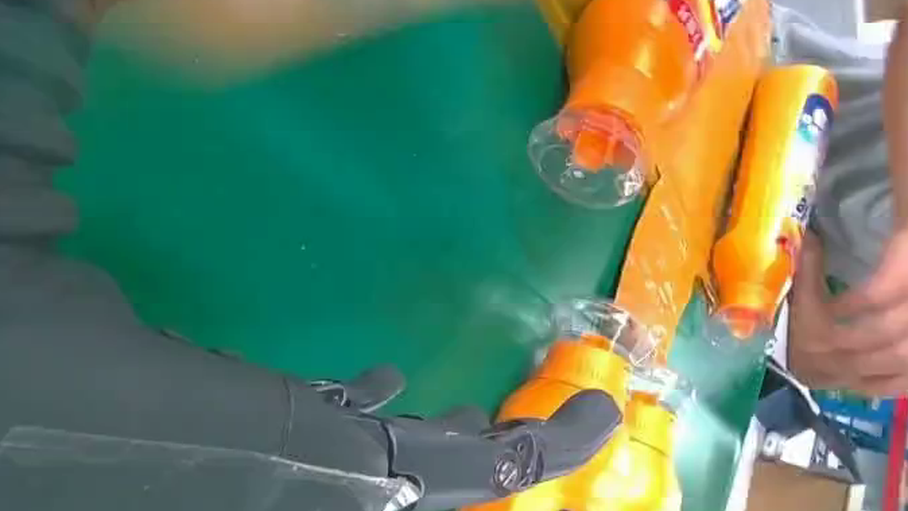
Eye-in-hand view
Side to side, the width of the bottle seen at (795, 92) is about 7.1cm.
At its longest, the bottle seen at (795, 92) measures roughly 27.6cm.
